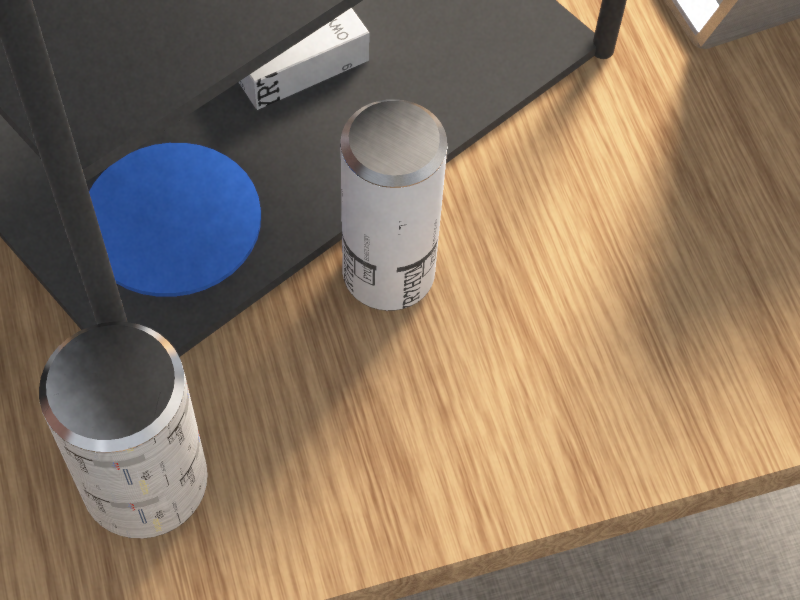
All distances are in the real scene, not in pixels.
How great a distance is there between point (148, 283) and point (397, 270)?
14.4 cm

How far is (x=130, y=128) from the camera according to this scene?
61.0 cm

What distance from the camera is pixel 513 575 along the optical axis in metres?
1.64

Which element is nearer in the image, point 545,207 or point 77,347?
point 77,347

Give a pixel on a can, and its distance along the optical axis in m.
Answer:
(391, 202), 0.701 m

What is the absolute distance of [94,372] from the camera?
0.65m

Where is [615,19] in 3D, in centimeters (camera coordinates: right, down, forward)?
(13.1, -17.1, 86.3)

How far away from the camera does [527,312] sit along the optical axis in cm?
80.6

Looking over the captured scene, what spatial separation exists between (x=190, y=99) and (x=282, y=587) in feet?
0.85

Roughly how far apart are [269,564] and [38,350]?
181 millimetres

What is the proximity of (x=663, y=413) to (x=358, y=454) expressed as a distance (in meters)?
0.17

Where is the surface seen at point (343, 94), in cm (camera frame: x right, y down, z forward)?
(-3.5, -12.6, 86.6)

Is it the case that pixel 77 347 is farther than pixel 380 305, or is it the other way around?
pixel 380 305

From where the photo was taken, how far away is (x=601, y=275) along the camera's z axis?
2.687 ft

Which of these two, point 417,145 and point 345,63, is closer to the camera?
point 417,145

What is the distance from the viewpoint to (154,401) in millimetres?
639

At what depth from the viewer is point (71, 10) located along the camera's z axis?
64.0 cm

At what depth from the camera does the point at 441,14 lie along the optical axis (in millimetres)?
899
